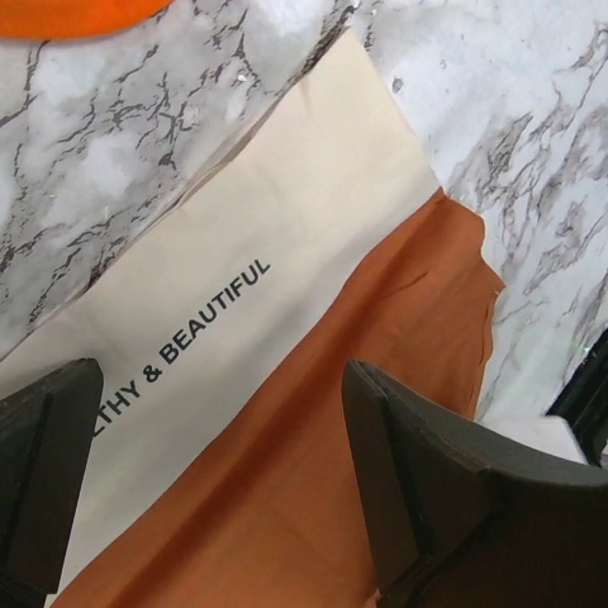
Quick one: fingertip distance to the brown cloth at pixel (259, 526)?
0.094 m.
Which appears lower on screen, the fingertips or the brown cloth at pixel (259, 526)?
The brown cloth at pixel (259, 526).
